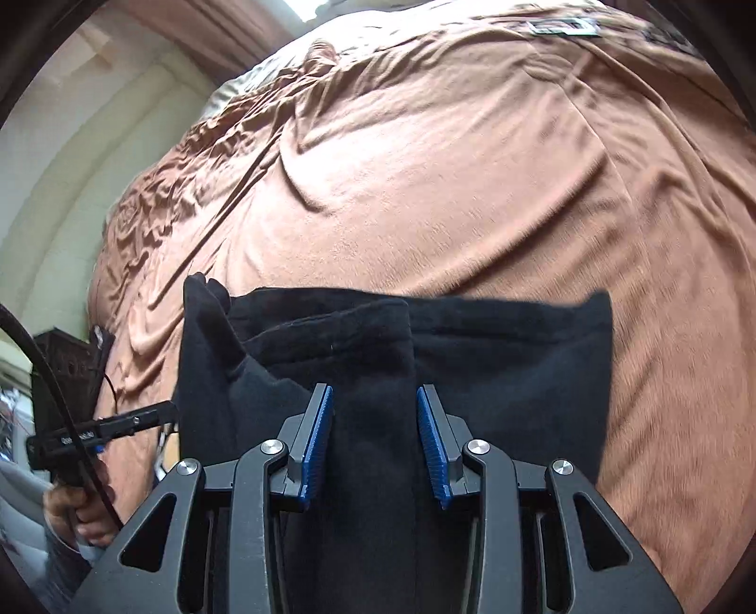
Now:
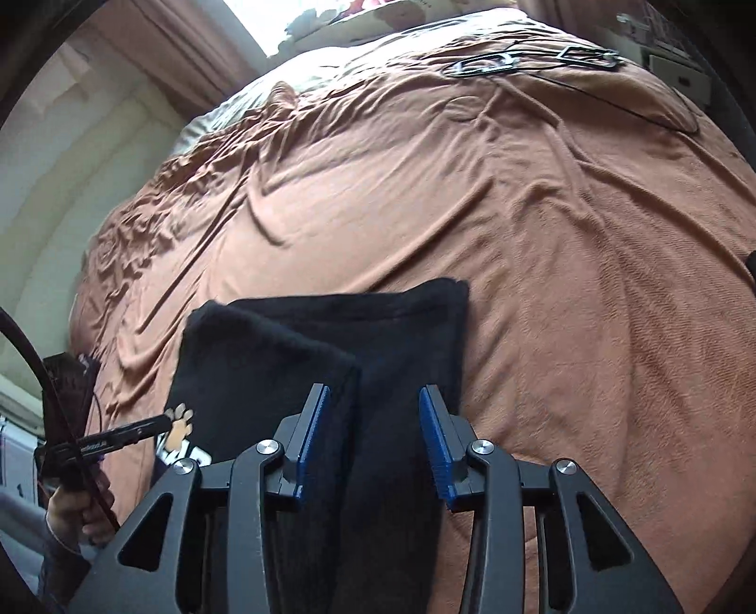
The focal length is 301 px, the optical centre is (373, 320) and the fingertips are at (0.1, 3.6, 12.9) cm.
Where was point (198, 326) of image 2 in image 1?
[197, 314]
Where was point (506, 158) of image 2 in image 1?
[615, 131]
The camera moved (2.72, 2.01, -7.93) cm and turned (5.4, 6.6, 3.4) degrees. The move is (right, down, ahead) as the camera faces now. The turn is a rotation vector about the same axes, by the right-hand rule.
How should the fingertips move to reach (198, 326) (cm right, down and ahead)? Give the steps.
In image 1: (197, 314)
Lens distortion: too large to triangulate
Estimated depth ≈ 24.4 cm
Right of the camera ≈ -16.2 cm
Down from the camera ≈ 0.5 cm
From the fingertips = (right, down, depth) − fingertips = (-16.2, 0.5, 24.4) − (0.1, 3.6, 12.9) = (-16.3, -3.1, 11.5) cm
Between the fingers? no
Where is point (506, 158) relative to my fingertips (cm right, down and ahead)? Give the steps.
In image 1: (615, 131)
Lens distortion: too large to triangulate
Estimated depth ≈ 25.0 cm
Right of the camera ≈ 13.4 cm
Down from the camera ≈ -16.3 cm
From the fingertips = (right, down, depth) − fingertips = (13.4, -16.3, 25.0) − (0.1, 3.6, 12.9) = (13.3, -19.9, 12.1) cm
Between the fingers? no
